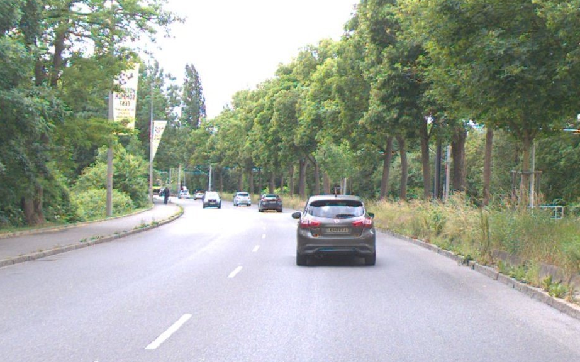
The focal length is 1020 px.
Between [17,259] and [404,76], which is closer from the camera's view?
[17,259]

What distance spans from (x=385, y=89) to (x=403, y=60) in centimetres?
185

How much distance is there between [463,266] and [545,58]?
18.1ft

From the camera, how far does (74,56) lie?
41514mm

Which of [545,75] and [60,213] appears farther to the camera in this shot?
[60,213]

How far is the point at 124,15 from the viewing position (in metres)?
38.4

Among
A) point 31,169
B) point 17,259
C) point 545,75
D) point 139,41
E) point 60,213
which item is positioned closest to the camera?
point 545,75

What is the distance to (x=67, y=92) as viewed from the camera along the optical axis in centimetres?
3841

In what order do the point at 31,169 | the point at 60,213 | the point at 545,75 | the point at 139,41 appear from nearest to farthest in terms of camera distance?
the point at 545,75 < the point at 31,169 < the point at 139,41 < the point at 60,213

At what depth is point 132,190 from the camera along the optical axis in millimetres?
77831

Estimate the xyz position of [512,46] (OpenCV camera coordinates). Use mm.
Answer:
(3915, -2263, 17665)

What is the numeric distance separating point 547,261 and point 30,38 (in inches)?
872

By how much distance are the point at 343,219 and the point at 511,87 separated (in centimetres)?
494

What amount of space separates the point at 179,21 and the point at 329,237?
19.4m

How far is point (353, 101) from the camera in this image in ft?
159

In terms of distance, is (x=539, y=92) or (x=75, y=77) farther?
(x=75, y=77)

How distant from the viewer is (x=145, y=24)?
3986 centimetres

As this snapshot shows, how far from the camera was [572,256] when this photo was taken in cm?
1531

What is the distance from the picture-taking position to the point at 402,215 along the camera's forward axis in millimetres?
39976

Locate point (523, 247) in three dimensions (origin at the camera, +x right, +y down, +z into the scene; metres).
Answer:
(4.51, 1.23, 19.35)

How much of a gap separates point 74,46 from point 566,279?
103ft

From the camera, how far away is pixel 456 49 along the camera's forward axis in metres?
20.3

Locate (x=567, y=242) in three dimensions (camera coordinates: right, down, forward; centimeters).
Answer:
(429, 91, 1537)
